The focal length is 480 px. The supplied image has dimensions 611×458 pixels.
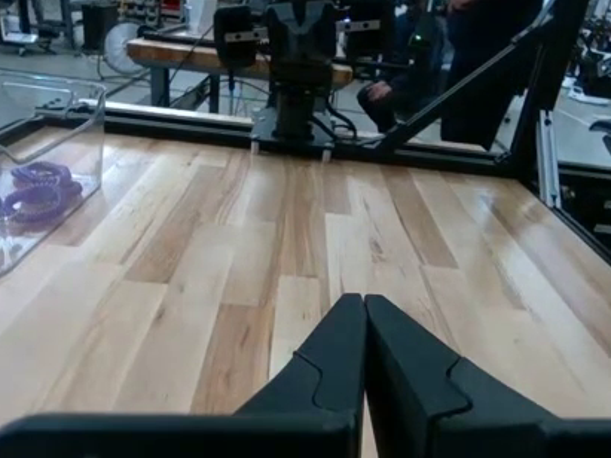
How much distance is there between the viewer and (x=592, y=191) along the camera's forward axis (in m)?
0.79

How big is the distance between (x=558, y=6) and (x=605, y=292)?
438 millimetres

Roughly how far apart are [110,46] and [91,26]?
32.9cm

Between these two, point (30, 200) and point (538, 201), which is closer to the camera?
point (30, 200)

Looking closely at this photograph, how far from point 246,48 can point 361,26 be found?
0.13 metres

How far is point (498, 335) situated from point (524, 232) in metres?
0.24

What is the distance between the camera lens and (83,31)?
3.80 meters

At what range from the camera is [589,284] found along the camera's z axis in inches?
18.37

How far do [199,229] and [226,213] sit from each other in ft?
0.15

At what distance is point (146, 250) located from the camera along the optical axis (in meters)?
0.43

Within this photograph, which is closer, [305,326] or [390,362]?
[390,362]

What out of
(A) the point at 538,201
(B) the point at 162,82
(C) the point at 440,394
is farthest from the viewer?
(B) the point at 162,82

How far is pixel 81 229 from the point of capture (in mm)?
460

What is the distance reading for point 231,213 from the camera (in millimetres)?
524

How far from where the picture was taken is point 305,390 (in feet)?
0.21

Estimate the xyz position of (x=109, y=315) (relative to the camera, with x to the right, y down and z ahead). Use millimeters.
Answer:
(-140, 62, 348)

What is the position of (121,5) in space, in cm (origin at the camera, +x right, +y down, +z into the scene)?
(-138.6, -168.7, 369.4)

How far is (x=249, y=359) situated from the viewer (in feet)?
1.06

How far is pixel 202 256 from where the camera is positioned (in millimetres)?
437

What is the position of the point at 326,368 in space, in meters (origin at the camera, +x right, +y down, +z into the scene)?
(0.003, 0.020, 0.070)

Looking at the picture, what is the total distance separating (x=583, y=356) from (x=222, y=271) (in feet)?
0.98

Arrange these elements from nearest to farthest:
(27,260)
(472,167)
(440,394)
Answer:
(440,394) < (27,260) < (472,167)

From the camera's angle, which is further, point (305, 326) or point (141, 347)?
point (305, 326)
